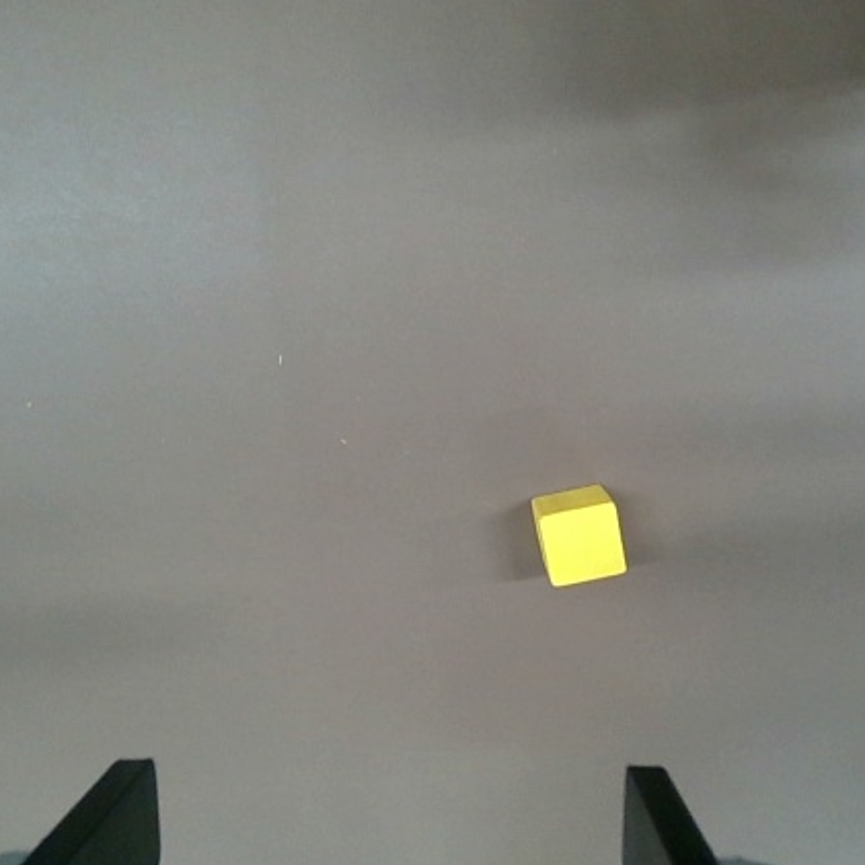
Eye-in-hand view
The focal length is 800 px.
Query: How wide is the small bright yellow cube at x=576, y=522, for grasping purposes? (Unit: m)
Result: The physical width of the small bright yellow cube at x=576, y=522 comes out to 0.051 m.
